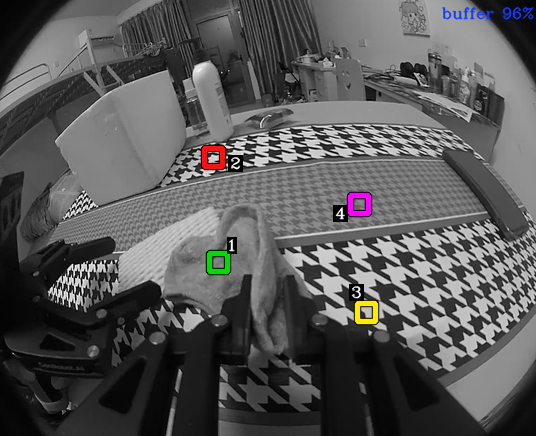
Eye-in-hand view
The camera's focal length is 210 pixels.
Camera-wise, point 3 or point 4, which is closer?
Point 3
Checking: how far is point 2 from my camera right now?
291 millimeters
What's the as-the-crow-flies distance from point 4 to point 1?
130 millimeters
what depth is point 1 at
130 millimeters
